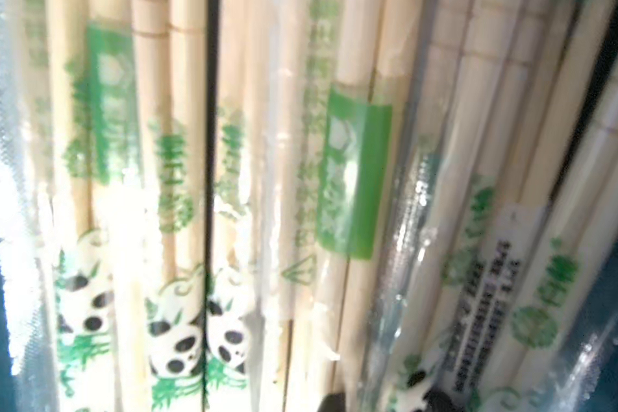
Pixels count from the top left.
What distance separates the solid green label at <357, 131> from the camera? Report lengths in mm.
77 mm or so.
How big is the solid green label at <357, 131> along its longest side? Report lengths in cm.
2.7 cm or so.
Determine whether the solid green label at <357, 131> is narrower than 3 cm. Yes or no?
Yes
